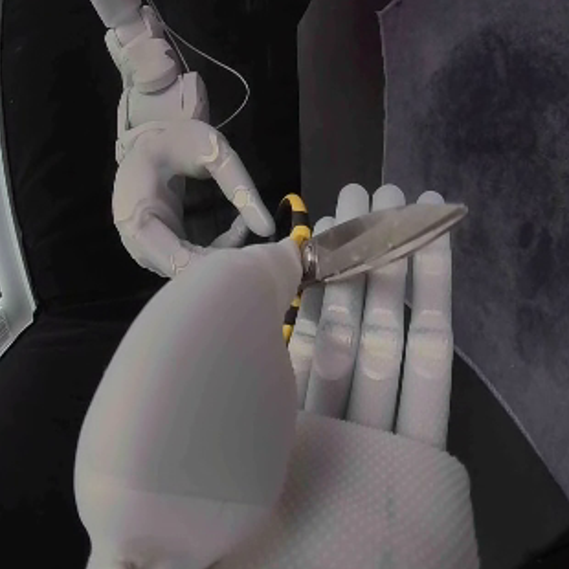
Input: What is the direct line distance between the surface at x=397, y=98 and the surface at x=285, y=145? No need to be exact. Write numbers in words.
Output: Ninety-three centimetres.
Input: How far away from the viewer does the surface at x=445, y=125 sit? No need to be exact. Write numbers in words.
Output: Twenty centimetres.
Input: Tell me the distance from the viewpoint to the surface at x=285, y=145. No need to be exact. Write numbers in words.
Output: One hundred eleven centimetres.
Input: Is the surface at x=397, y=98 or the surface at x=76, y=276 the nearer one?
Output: The surface at x=397, y=98.
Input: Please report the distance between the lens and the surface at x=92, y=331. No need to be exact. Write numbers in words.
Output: One hundred four centimetres.
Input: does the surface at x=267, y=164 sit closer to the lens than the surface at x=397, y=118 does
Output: No.
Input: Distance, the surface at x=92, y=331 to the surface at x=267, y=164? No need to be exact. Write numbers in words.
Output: One hundred thirteen centimetres.
